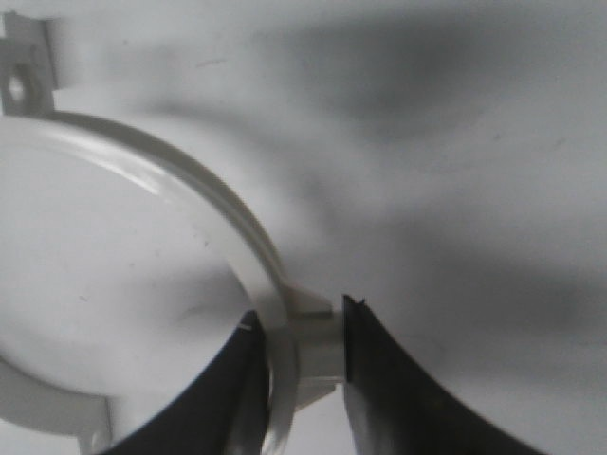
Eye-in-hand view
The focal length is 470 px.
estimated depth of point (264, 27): 15 cm
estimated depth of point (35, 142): 10 cm
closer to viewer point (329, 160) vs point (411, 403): Point (411, 403)
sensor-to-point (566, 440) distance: 17 cm
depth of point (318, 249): 16 cm
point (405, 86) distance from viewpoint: 15 cm
